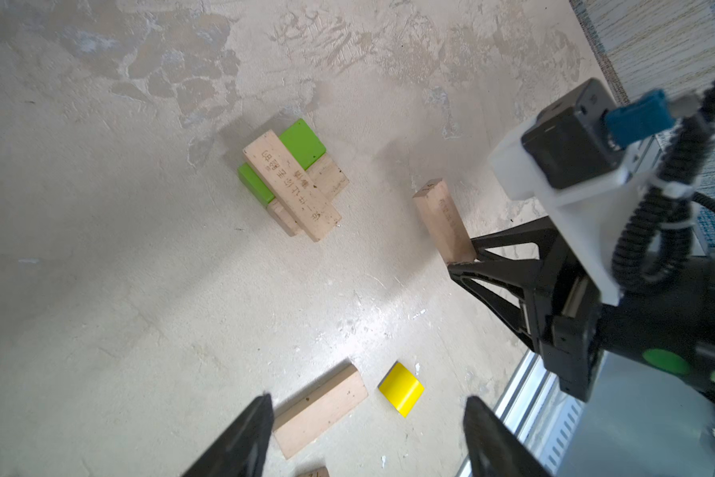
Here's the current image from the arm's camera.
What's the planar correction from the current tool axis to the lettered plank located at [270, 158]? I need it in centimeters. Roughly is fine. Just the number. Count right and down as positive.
(-6, -5)
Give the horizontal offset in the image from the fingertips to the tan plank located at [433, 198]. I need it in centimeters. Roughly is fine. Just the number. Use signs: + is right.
5
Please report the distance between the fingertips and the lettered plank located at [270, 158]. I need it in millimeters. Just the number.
146
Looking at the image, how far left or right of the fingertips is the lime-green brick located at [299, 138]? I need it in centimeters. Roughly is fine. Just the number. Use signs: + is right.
-5
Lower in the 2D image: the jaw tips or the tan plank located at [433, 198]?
The jaw tips
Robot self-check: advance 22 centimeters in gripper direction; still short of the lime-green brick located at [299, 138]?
No
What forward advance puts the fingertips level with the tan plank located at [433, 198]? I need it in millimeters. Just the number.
133
